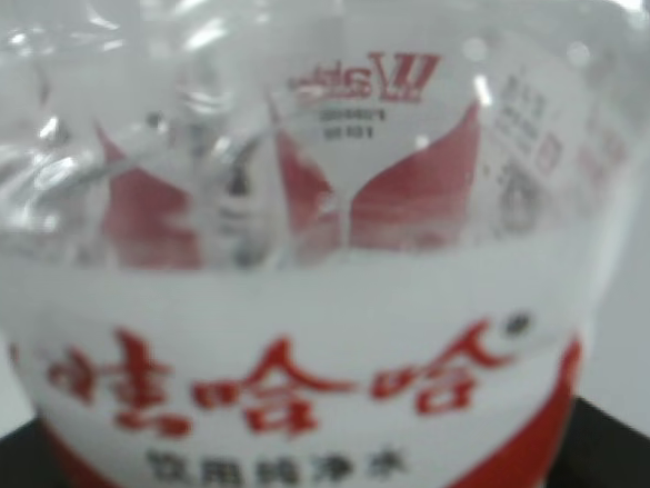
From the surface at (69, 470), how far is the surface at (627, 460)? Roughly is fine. 7 centimetres
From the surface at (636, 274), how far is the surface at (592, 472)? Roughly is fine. 20 centimetres
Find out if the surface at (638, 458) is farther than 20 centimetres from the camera no
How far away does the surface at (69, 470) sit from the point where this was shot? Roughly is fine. 7 centimetres
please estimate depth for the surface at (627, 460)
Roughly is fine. 7 centimetres
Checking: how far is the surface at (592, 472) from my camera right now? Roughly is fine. 6 centimetres
